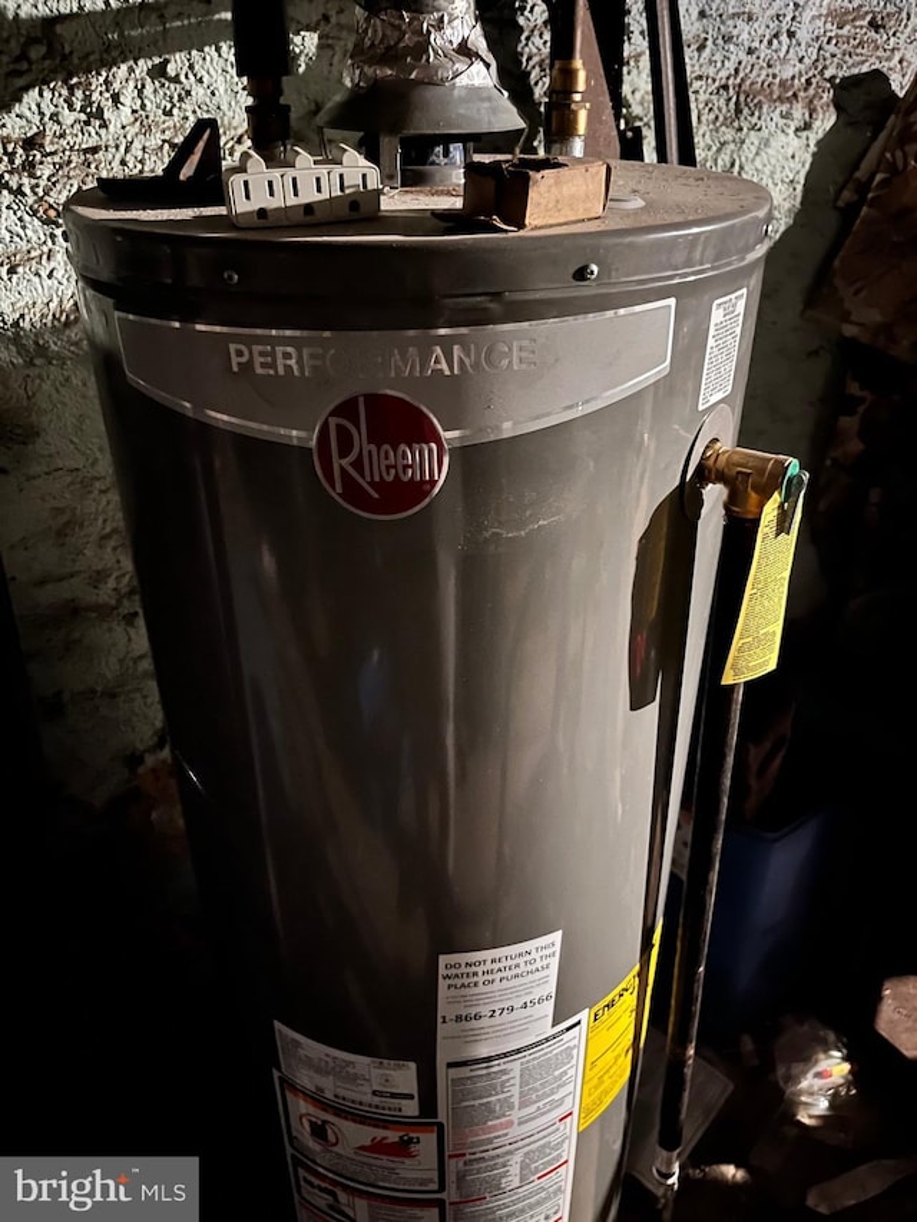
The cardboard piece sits 100.9 cm from the camera.
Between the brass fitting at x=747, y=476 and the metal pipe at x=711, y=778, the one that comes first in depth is the brass fitting.
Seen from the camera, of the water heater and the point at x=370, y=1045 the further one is the point at x=370, y=1045.
